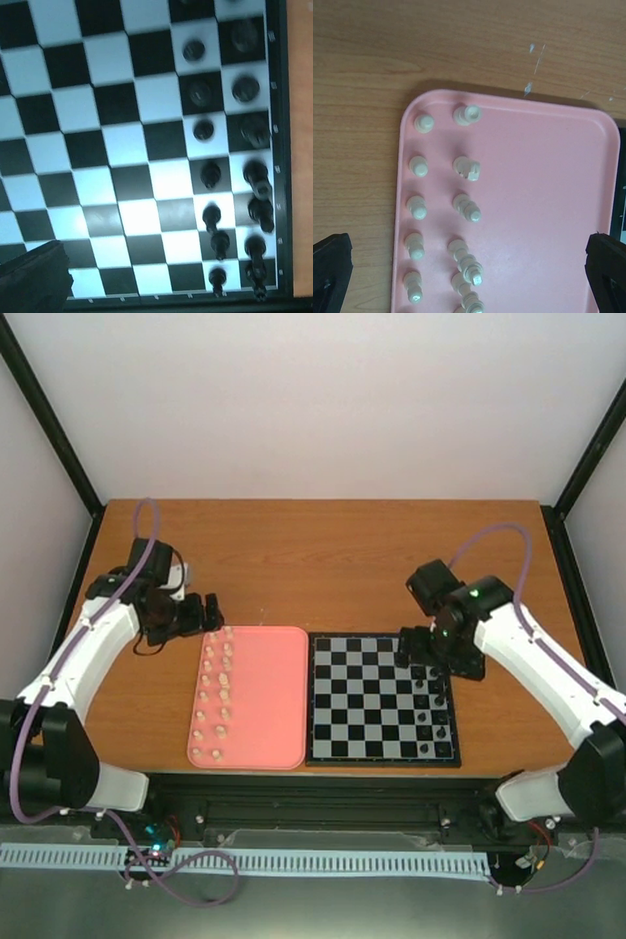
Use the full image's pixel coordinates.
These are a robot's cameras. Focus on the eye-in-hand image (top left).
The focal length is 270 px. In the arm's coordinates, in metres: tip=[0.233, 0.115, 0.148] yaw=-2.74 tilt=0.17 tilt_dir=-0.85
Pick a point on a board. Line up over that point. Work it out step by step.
Board: at (100, 138)
Spot straight below the gripper: (209, 165)
Gap right in the picture ≈ -0.086 m
Gap up in the picture ≈ 0.021 m
Picture right, in the arm's axes = (cos(yaw), sin(yaw)) = (cos(-2.74), sin(-2.74)) = (-0.920, -0.391)
Picture up, in the arm's axes = (-sin(yaw), cos(yaw)) = (0.391, -0.920)
Move = gap right × picture right + gap up × picture up = -0.086 × (-0.920, -0.391) + 0.021 × (0.391, -0.920) = (0.087, 0.014) m
Target = tip + move = (0.233, 0.115) + (0.087, 0.014) = (0.320, 0.129) m
Distance to move = √(0.087² + 0.014²) = 0.088 m
Already lined up (within 0.02 m)? 0.088 ≥ 0.02, so no
